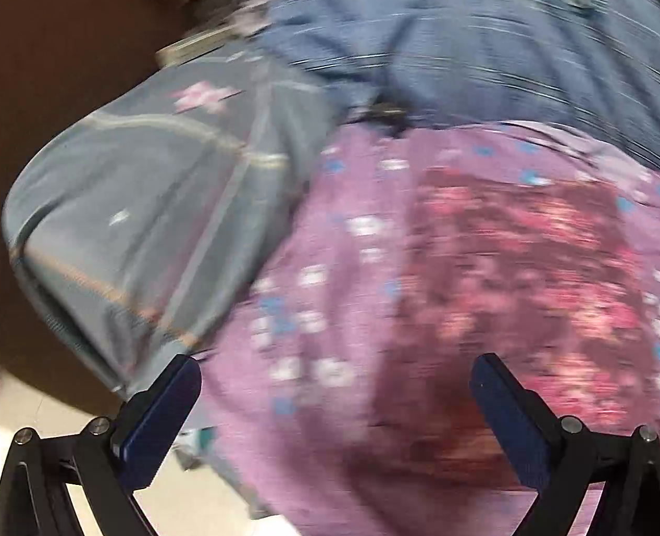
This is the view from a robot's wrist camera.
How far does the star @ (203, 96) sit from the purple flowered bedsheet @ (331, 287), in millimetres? They're about 307 millimetres apart.
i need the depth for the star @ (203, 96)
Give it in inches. The depth is 14.0 inches.
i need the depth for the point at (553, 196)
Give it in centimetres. 25.7 centimetres, roughly.
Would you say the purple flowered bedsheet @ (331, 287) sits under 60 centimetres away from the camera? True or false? True
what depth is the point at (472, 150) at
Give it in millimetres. The camera is 390 millimetres from the point at (472, 150).
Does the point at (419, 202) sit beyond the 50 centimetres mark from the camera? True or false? False
